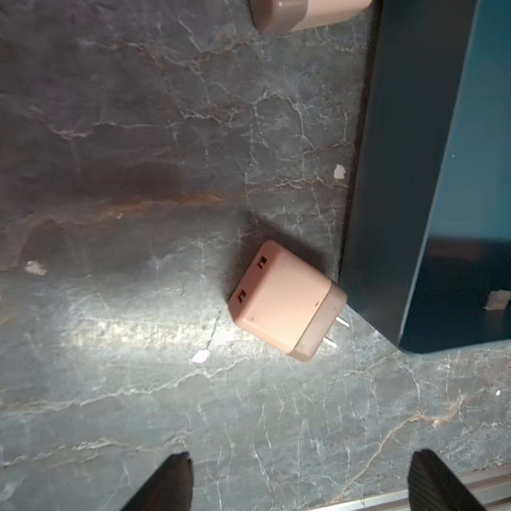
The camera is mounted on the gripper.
Prompt: The pinkish-tan cube-shaped plastic plug at pixel (286, 302) within 20 centimetres of the fingers' ends?
Response: yes

